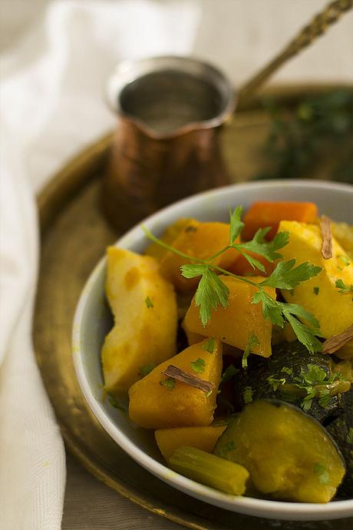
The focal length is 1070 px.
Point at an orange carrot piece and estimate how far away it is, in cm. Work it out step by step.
Location: (275, 216)
Edge pixels: (245, 223), (317, 207)
Apparent size = √((317 - 245)² + (223 - 207)²) = 74 px
True size ≈ 3.8 cm
Distance from the camera = focal length · true size / apparent size = 1070 · 3.8 / 74 = 54.9 cm
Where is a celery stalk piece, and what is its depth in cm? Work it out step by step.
Location: (209, 470)
Edge pixels: (172, 455), (245, 483)
Apparent size = √((245 - 172)² + (483 - 455)²) = 78 px
True size ≈ 3.3 cm
Distance from the camera = focal length · true size / apparent size = 1070 · 3.3 / 78 = 45.3 cm
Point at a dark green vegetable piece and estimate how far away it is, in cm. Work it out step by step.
Location: (284, 452)
Edge pixels: (230, 421), (338, 484)
Apparent size = √((338 - 230)² + (484 - 421)²) = 125 px
True size ≈ 5.2 cm
Distance from the camera = focal length · true size / apparent size = 1070 · 5.2 / 125 = 44.5 cm
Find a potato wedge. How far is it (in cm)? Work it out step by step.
Location: (136, 319)
Edge pixels: (126, 391), (140, 256)
Apparent size = √((140 - 126)² + (391 - 256)²) = 136 px
True size ≈ 6.5 cm
Distance from the camera = focal length · true size / apparent size = 1070 · 6.5 / 136 = 51.1 cm
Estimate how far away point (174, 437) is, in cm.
47.1
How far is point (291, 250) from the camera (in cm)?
50.6
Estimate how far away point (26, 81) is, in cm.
71.0
